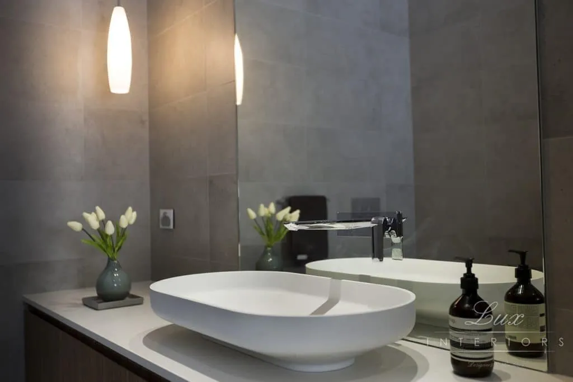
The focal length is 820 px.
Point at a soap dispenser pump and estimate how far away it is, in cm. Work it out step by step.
Pixel: (471, 330)
Edge pixels: (468, 259), (473, 377)
Size in the image = √((473 - 468)² + (377 - 259)²) = 118 px
Actual size ≈ 21.5 cm
Distance from the camera = focal length × actual size / size in the image = 820 × 21.5 / 118 = 149.4 cm
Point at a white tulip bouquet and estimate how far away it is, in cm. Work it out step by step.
Pixel: (106, 231)
Edge pixels: (67, 225), (126, 231)
Size in the image = √((126 - 67)² + (231 - 225)²) = 59 px
Actual size ≈ 16.2 cm
Distance from the camera = focal length × actual size / size in the image = 820 × 16.2 / 59 = 225.2 cm
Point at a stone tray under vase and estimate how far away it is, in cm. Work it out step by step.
Pixel: (112, 304)
Edge pixels: (84, 303), (142, 301)
Size in the image = √((142 - 84)² + (303 - 301)²) = 58 px
Actual size ≈ 15.7 cm
Distance from the camera = focal length × actual size / size in the image = 820 × 15.7 / 58 = 222.0 cm
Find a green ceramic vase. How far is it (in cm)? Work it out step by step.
Pixel: (113, 282)
Edge pixels: (112, 301), (114, 260)
Size in the image = √((114 - 112)² + (301 - 260)²) = 41 px
Actual size ≈ 10.9 cm
Distance from the camera = focal length × actual size / size in the image = 820 × 10.9 / 41 = 218.0 cm
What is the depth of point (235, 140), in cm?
223.0
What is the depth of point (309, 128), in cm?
211.0
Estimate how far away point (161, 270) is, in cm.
259.6
